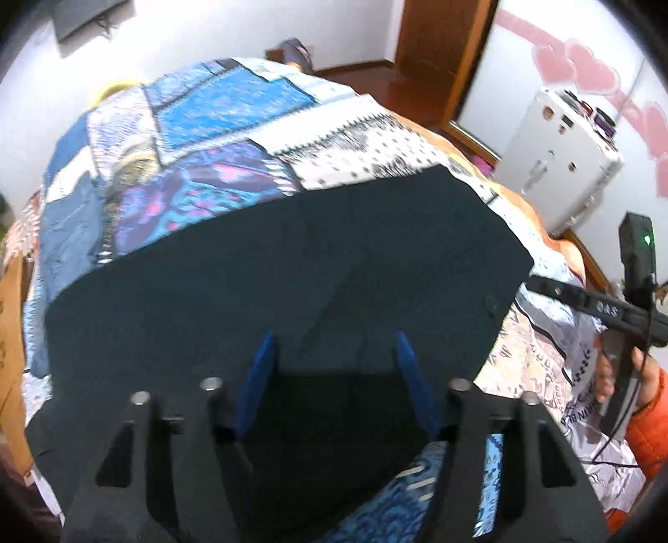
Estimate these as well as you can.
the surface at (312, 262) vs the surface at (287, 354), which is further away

the surface at (312, 262)

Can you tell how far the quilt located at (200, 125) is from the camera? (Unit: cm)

31.4 cm

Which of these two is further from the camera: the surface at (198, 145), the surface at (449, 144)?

the surface at (449, 144)

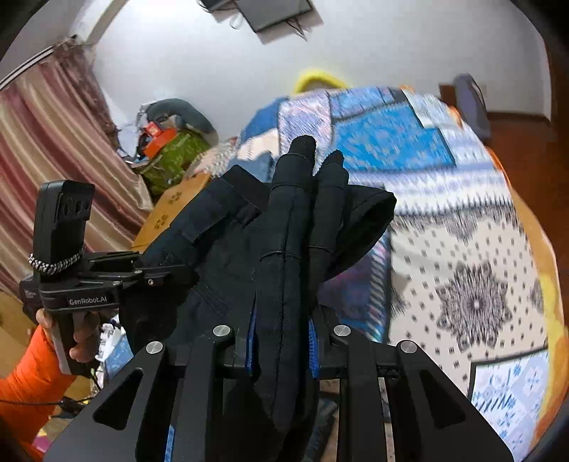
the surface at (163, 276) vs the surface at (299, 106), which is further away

the surface at (299, 106)

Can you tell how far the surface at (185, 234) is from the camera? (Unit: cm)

18.0 cm

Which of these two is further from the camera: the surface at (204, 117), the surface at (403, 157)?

the surface at (204, 117)

